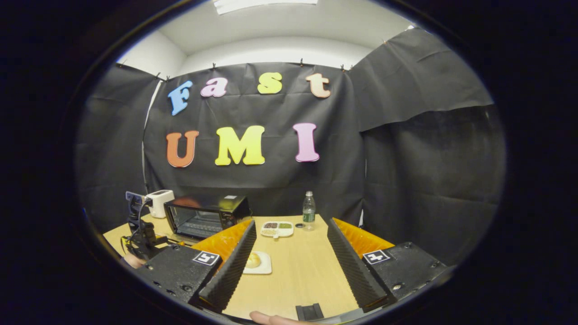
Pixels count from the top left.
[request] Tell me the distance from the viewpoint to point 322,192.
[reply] About 96.3 cm.
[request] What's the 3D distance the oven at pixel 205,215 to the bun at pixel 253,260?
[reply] About 42.9 cm.
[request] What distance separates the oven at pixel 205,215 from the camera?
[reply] About 63.6 cm.
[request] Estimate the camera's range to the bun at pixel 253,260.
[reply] About 36.6 cm.
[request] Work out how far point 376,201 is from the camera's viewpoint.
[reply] About 79.3 cm.
